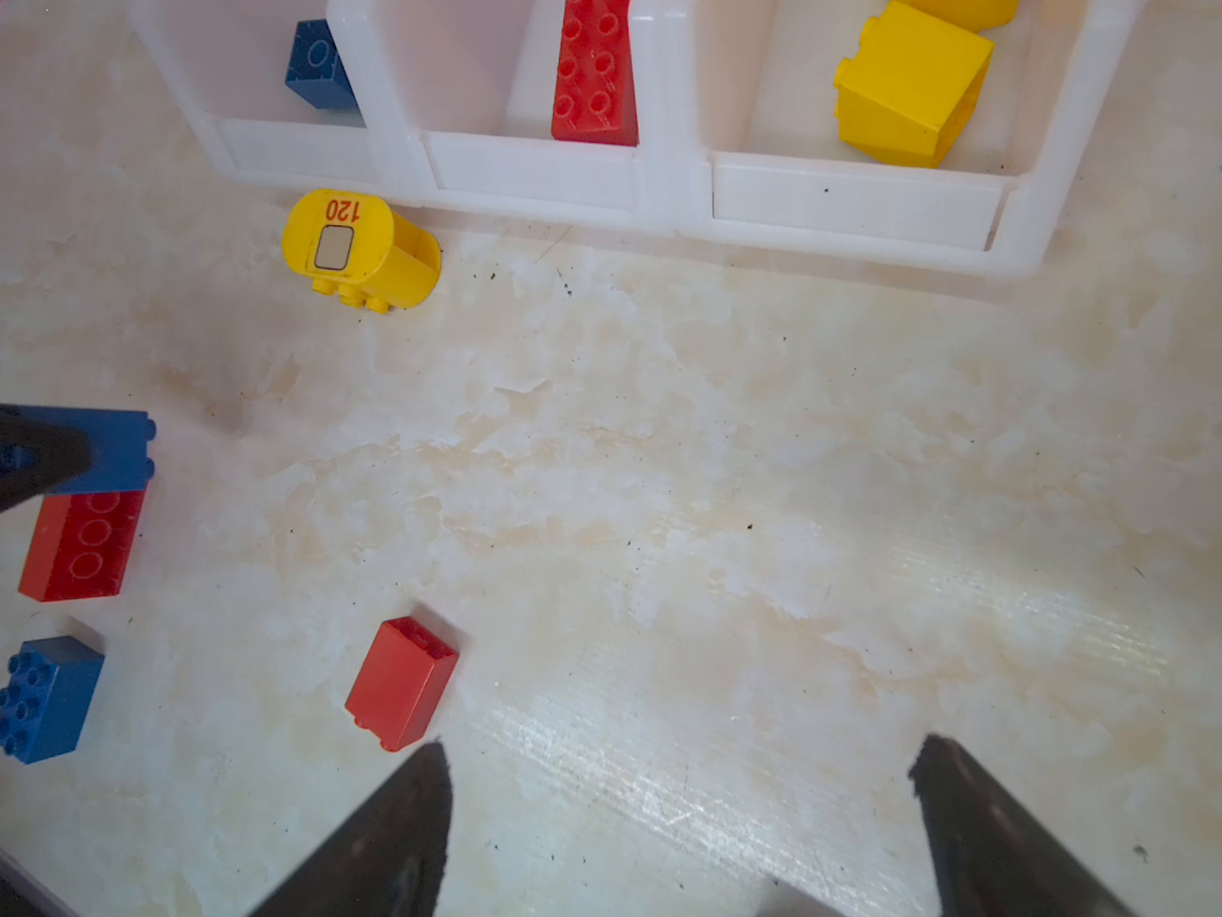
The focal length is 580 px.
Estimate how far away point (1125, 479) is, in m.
0.191
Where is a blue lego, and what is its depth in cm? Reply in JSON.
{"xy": [45, 697], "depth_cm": 28.9}
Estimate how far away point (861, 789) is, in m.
0.201
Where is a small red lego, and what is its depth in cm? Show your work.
Location: (402, 679)
Edge pixels: (361, 667), (438, 701)
Size in the image = √((438 − 361)² + (701 − 667)²) = 84 px
Actual size ≈ 3.6 cm
Distance = focal length × actual size ÷ size in the image = 580 × 3.6 ÷ 84 = 24.9 cm
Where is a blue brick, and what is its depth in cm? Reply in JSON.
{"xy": [119, 431], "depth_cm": 24.9}
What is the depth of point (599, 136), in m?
0.240
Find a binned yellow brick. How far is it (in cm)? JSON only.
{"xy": [909, 85], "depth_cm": 19.2}
